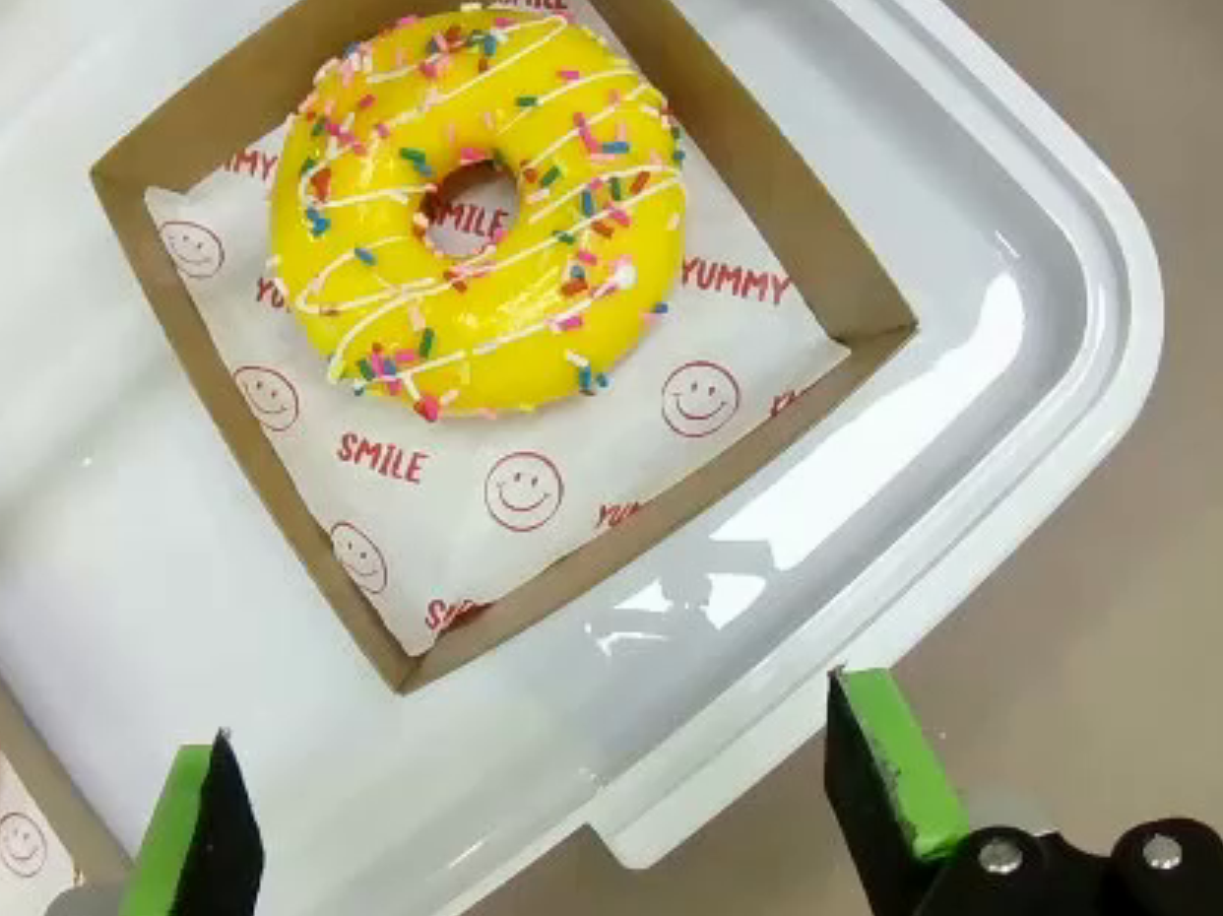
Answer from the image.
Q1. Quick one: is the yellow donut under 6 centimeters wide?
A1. no

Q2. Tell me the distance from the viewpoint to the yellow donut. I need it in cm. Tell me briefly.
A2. Maybe 21.2 centimeters.

